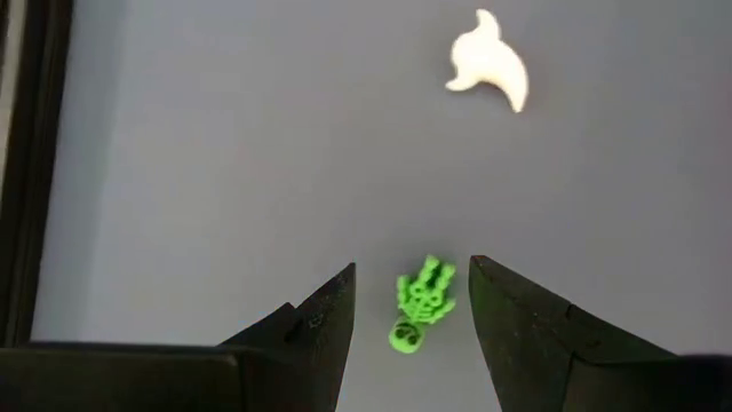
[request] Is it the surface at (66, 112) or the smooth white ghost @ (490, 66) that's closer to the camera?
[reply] The smooth white ghost @ (490, 66)
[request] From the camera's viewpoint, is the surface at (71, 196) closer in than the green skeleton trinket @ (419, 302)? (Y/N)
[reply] N
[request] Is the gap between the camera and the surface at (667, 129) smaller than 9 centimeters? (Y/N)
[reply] N
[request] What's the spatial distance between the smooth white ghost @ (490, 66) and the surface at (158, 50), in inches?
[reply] About 5.6 inches
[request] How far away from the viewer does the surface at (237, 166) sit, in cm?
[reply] About 15.7 centimeters
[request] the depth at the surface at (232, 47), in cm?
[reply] About 15.7 centimeters
